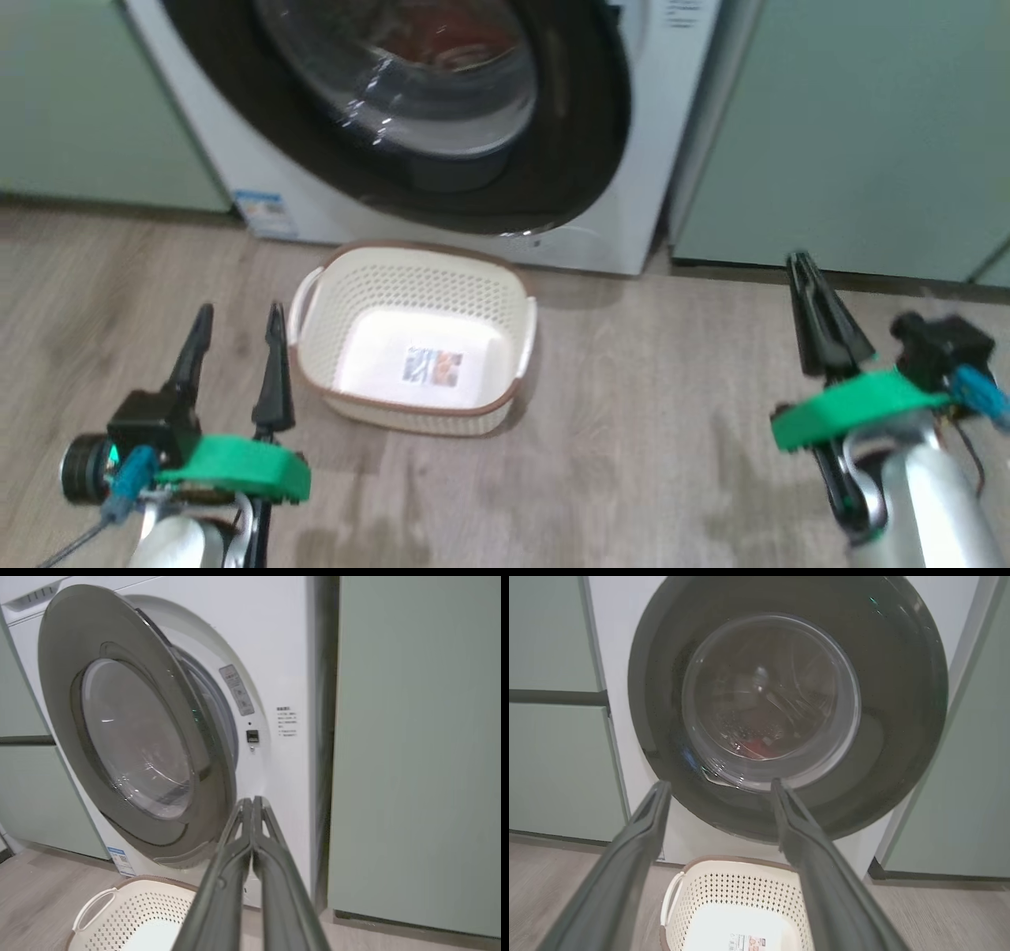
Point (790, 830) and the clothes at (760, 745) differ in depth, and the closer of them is point (790, 830).
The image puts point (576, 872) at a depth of 68 cm.
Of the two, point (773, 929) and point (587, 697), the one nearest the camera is point (587, 697).
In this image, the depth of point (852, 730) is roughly 47 cm.
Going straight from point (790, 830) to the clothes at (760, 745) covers 46 cm.
